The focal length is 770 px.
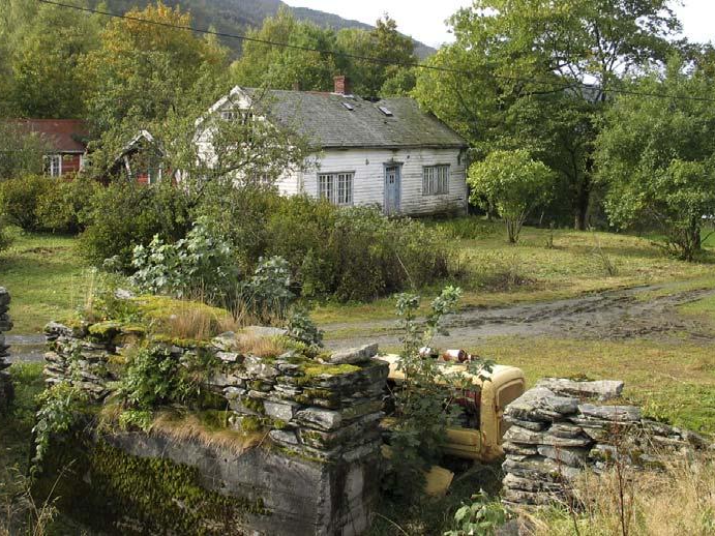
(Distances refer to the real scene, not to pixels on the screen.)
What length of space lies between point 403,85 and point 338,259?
36710 mm

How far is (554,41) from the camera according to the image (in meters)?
36.6

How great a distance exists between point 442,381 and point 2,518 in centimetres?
512

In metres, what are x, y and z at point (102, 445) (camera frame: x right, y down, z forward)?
(-2.92, 2.04, 8.98)

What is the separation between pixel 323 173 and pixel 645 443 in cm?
2491

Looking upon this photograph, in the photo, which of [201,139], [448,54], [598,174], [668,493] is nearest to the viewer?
[668,493]

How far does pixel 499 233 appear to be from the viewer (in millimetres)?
34179

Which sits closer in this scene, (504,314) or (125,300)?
(125,300)

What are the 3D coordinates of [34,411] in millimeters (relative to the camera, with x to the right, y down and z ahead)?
(-4560, 2026, 11063)

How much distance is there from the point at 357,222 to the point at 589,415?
13822 mm

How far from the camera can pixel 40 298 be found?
18.5 m

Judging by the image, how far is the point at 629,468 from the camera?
6.54 meters

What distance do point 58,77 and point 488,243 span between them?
120 feet

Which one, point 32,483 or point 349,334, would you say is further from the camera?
point 349,334

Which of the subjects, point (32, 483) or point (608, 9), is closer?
point (32, 483)

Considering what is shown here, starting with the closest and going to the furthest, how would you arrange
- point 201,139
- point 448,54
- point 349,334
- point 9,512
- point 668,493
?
point 668,493, point 9,512, point 349,334, point 201,139, point 448,54

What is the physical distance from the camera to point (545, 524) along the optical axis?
233 inches

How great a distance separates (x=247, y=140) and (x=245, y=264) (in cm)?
366

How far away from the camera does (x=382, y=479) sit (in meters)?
8.42

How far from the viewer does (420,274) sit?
68.9ft

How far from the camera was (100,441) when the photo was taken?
8.99 metres

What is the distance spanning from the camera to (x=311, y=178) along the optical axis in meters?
30.5

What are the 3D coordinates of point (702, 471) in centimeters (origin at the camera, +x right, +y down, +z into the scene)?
(269, 159, 596)
